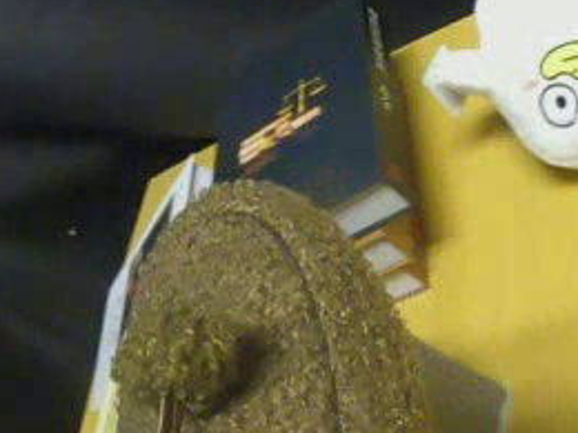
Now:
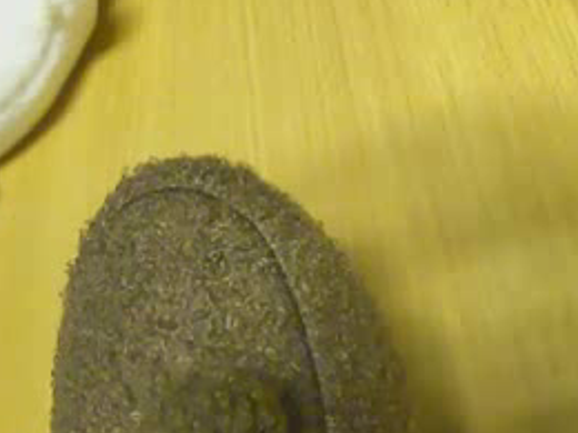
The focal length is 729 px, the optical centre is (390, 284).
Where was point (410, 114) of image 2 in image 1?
out of view
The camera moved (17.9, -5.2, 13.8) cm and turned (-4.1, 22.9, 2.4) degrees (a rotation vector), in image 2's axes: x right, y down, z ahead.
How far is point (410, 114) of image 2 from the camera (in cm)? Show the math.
Match in image 1: out of view, so can't triangulate
Estimated depth ≈ 28.8 cm
